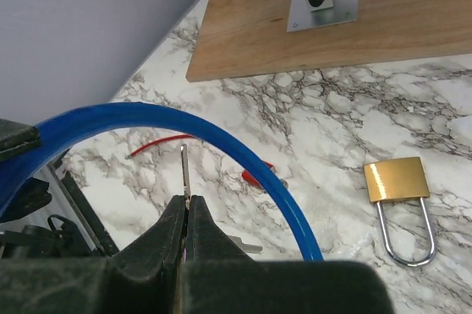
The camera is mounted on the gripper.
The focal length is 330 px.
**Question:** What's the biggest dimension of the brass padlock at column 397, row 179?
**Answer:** That's around 4.4 inches.

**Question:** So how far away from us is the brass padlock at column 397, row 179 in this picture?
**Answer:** 14.0 inches.

